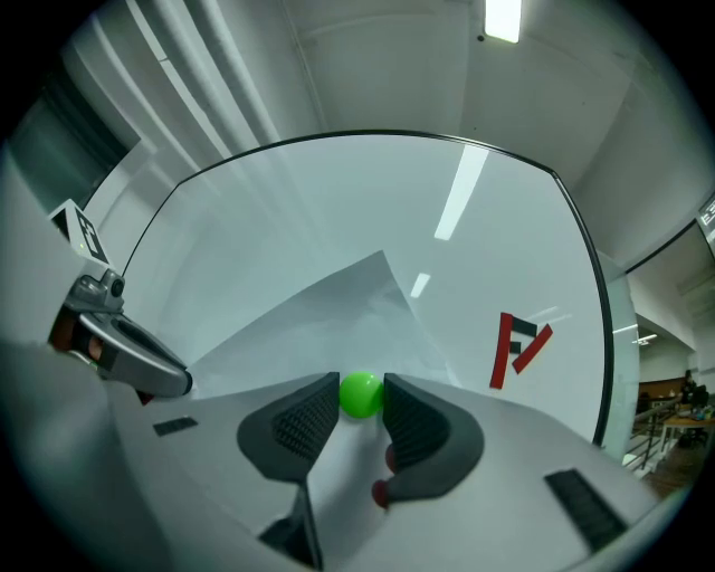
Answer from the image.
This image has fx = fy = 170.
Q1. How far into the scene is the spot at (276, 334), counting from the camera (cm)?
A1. 12.6 centimetres

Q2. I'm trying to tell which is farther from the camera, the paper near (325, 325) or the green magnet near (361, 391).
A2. the paper

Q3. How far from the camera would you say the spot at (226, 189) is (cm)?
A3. 24.6 centimetres

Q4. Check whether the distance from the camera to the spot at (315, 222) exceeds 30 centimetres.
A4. no

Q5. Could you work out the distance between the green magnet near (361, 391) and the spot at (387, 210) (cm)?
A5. 15.9 centimetres

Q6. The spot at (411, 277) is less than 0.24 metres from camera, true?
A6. yes

